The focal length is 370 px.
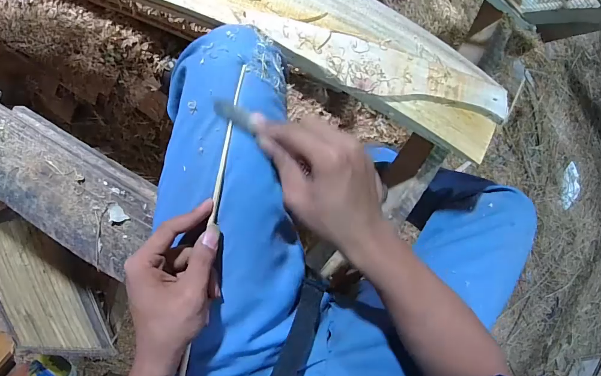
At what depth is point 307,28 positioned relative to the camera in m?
0.406

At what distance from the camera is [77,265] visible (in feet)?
2.245

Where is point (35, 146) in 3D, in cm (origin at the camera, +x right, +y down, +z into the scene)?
(-36.9, -6.2, 42.1)

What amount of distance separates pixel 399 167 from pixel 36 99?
2.959 feet

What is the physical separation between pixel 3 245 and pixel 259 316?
741 mm

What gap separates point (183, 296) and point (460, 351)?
0.845 ft

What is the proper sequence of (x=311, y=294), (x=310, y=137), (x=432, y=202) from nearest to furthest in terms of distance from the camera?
(x=310, y=137) < (x=311, y=294) < (x=432, y=202)

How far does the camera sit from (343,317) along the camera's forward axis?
0.416m

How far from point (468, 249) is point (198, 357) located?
1.276 feet

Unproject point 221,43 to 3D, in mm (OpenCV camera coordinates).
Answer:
(-74, -145, 341)

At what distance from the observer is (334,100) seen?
877 mm

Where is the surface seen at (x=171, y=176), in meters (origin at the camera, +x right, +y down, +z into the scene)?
(-0.124, -0.012, 0.343)

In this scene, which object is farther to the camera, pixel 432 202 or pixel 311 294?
pixel 432 202

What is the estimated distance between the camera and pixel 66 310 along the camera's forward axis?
2.312ft

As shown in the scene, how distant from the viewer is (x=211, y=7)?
1.302 ft

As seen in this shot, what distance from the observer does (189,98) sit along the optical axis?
0.343 m

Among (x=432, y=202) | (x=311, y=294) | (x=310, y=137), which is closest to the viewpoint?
(x=310, y=137)

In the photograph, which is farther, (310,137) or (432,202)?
(432,202)

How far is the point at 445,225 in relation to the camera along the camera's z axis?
56.2cm

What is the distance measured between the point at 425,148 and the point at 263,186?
0.312 m

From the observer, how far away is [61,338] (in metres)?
0.724

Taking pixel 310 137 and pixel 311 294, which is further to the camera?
pixel 311 294

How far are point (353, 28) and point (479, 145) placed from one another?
224 mm
